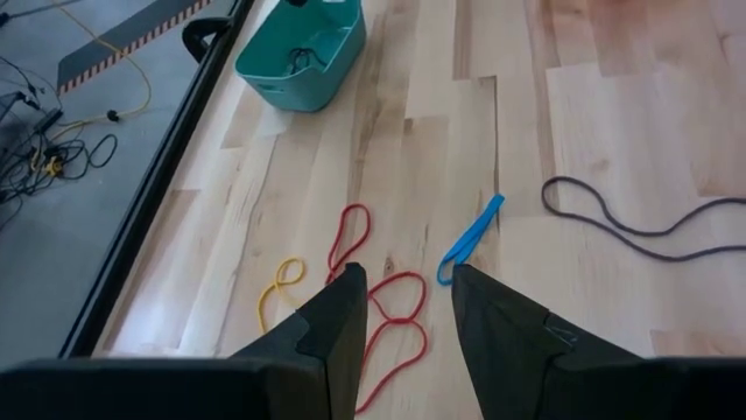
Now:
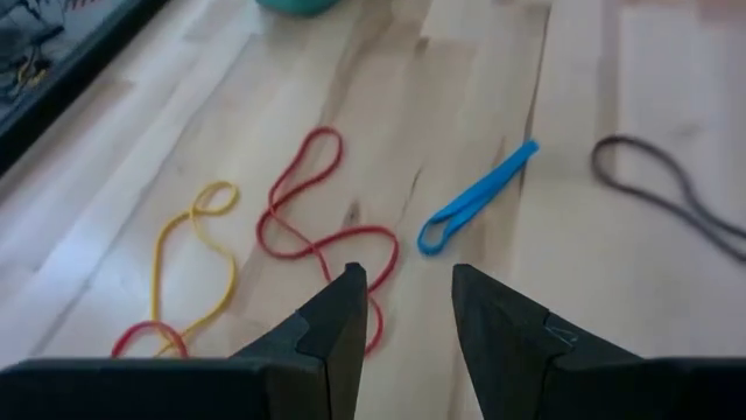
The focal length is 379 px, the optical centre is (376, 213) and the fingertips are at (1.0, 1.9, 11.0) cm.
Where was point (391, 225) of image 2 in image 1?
[417, 269]
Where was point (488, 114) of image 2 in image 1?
[467, 175]
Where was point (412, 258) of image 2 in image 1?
[435, 290]
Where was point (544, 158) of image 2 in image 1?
[510, 203]
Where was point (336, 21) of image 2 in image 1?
[337, 112]
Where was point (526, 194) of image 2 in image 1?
[502, 231]
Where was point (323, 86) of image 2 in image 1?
[343, 171]
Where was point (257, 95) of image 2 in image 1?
[295, 185]
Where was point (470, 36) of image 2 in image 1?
[442, 111]
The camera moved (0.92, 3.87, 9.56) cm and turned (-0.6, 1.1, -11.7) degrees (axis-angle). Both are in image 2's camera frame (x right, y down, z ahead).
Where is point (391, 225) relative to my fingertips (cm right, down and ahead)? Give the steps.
Match in image 1: (417, 269)
Lens distortion: small
Without the rotation = (417, 269) rotated by (0.6, -1.1, 11.7) degrees = (398, 271)
Shift in y = 271 - 225 = 46 px
Pixels from centre = 271 - 213 = 58 px
Depth = (focal length · move down - pixels from centre · move ahead) / shift = (379 · 3.87 - 58 · 9.56) / 46 = (1466.73 - 554.48) / 46 = 912.25 / 46 = 19.8 cm
Right of the camera = (x - centre x) · depth / focal length = (391 - 376) · 19.8 / 379 = 0.8 cm
Down from the camera = (y - centre y) · depth / focal length = (225 - 213) · 19.8 / 379 = 0.6 cm
Offset = (right, down, depth) - fingertips = (0.8, 0.6, 19.8) - (1.0, 1.9, 11.0) = (-0.2, -1.3, 8.8) cm
Would closing now pinch that exact spot? no
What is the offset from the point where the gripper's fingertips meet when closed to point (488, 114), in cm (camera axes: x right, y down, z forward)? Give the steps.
Match in image 1: (467, 175)
Lens distortion: small
Without the rotation = (467, 175) rotated by (0.6, -1.1, 11.7) degrees = (466, 190)
Shift in y = 190 - 114 = 76 px
Pixels from centre = 190 - 213 = -23 px
Depth = (focal length · move down - pixels from centre · move ahead) / shift = (379 · 3.87 - (-23) · 9.56) / 76 = (1466.73 - (-219.88)) / 76 = 1686.61 / 76 = 22.2 cm
Right of the camera = (x - centre x) · depth / focal length = (488 - 376) · 22.2 / 379 = 6.6 cm
Down from the camera = (y - centre y) · depth / focal length = (114 - 213) · 22.2 / 379 = -5.8 cm
Offset = (right, down, depth) - fingertips = (6.6, -5.8, 22.2) - (1.0, 1.9, 11.0) = (5.6, -7.7, 11.2) cm
Would closing now pinch that exact spot? no
